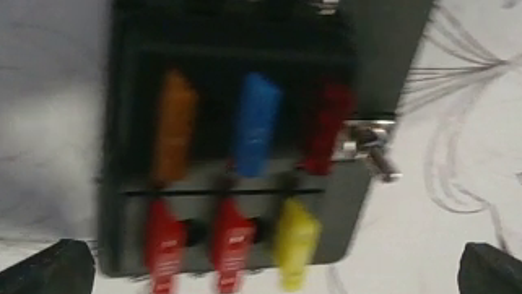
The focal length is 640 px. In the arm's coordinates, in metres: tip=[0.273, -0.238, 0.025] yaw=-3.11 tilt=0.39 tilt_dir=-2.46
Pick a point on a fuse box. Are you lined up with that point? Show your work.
Fuse box: pixel (259, 60)
Going straight down, the gripper lands at: (253, 254)
Gap right in the picture ~ 0.003 m
Gap up in the picture ~ 0.050 m
Picture right, in the arm's axes = (cos(yaw), sin(yaw)) = (cos(-3.11), sin(-3.11)) = (-1.000, -0.032)
Picture up, in the arm's axes = (-sin(yaw), cos(yaw)) = (0.032, -1.000)
Move = gap right * picture right + gap up * picture up = 0.003 * (-1.000, -0.032) + 0.050 * (0.032, -1.000) = (-0.001, -0.050) m
New position = tip + move = (0.273, -0.238) + (-0.001, -0.050) = (0.272, -0.288) m
Length of the move = sqrt((-0.001)**2 + (-0.050)**2) = 0.050 m
Lined up (within 0.02 m)? 0.050 >= 0.02, so no
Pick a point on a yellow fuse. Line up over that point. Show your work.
Yellow fuse: pixel (300, 228)
Going straight down, the gripper lands at: (253, 254)
Gap right in the picture ~ 0.009 m
Gap up in the picture ~ 0.010 m
Picture right, in the arm's axes = (cos(yaw), sin(yaw)) = (cos(-3.11), sin(-3.11)) = (-1.000, -0.032)
Picture up, in the arm's axes = (-sin(yaw), cos(yaw)) = (0.032, -1.000)
Move = gap right * picture right + gap up * picture up = 0.009 * (-1.000, -0.032) + 0.010 * (0.032, -1.000) = (-0.009, -0.010) m
New position = tip + move = (0.273, -0.238) + (-0.009, -0.010) = (0.264, -0.248) m
Length of the move = sqrt((-0.009)**2 + (-0.010)**2) = 0.013 m
Lined up to begin with (within 0.02 m)? 0.013 < 0.02, so yes
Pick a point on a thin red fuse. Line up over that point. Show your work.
Thin red fuse: pixel (166, 233)
Going straight down, the gripper lands at: (253, 254)
Gap right in the picture ~ -0.020 m
Gap up in the picture ~ 0.016 m
Picture right, in the arm's axes = (cos(yaw), sin(yaw)) = (cos(-3.11), sin(-3.11)) = (-1.000, -0.032)
Picture up, in the arm's axes = (-sin(yaw), cos(yaw)) = (0.032, -1.000)
Move = gap right * picture right + gap up * picture up = -0.020 * (-1.000, -0.032) + 0.016 * (0.032, -1.000) = (0.021, -0.015) m
New position = tip + move = (0.273, -0.238) + (0.021, -0.015) = (0.294, -0.253) m
Length of the move = sqrt(0.021**2 + (-0.015)**2) = 0.026 m
Lined up to begin with (within 0.02 m)? 0.026 >= 0.02, so no
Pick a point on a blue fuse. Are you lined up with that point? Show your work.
Blue fuse: pixel (259, 98)
Going straight down, the gripper lands at: (253, 254)
Gap right in the picture ~ 0.000 m
Gap up in the picture ~ 0.046 m
Picture right, in the arm's axes = (cos(yaw), sin(yaw)) = (cos(-3.11), sin(-3.11)) = (-1.000, -0.032)
Picture up, in the arm's axes = (-sin(yaw), cos(yaw)) = (0.032, -1.000)
Move = gap right * picture right + gap up * picture up = 0.000 * (-1.000, -0.032) + 0.046 * (0.032, -1.000) = (0.001, -0.046) m
New position = tip + move = (0.273, -0.238) + (0.001, -0.046) = (0.274, -0.284) m
Length of the move = sqrt(0.001**2 + (-0.046)**2) = 0.046 m
Lined up (within 0.02 m)? 0.046 >= 0.02, so no
